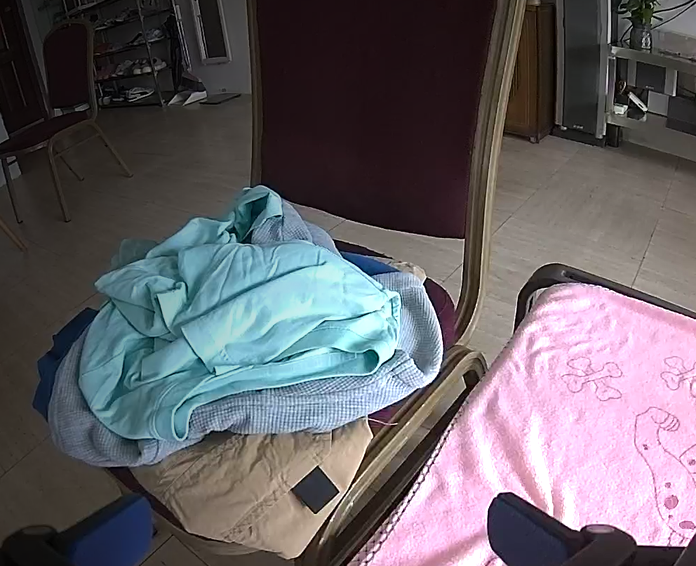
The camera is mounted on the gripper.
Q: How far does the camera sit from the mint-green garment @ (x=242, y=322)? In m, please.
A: ~0.392 metres
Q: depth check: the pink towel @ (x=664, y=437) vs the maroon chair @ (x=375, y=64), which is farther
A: the maroon chair
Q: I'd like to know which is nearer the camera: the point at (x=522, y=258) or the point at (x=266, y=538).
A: the point at (x=266, y=538)
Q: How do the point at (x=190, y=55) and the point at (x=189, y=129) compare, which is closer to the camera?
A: the point at (x=189, y=129)
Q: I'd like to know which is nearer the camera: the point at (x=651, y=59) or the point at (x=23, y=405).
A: the point at (x=23, y=405)
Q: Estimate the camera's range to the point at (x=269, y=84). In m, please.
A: ~0.656 metres
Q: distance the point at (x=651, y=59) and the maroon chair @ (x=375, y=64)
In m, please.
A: ~1.867 metres
